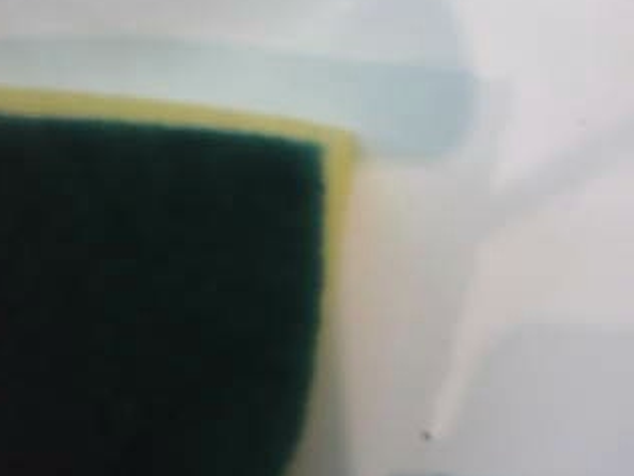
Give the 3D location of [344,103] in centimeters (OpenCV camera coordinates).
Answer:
(0.3, -1.6, 10.8)

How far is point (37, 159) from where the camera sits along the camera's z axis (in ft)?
0.379

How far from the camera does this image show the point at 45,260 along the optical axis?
0.377 feet

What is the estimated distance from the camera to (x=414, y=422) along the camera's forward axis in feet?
0.352

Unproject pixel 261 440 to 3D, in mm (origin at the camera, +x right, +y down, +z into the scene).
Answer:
(-6, 24, 110)

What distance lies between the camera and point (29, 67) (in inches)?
4.72

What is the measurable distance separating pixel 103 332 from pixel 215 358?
1.4cm

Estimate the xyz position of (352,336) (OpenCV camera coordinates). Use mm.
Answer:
(4, 12, 109)

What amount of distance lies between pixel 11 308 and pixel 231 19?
45 millimetres

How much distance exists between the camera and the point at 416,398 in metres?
0.107

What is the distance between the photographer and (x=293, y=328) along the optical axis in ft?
0.358

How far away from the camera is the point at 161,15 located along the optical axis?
0.114 metres

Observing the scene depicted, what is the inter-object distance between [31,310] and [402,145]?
0.050 m

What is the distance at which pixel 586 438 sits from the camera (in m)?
0.102

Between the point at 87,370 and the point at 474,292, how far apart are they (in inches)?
1.86

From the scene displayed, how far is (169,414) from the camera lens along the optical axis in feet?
0.367

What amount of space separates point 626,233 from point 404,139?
2.7cm

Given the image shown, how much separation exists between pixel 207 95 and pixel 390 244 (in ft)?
0.096
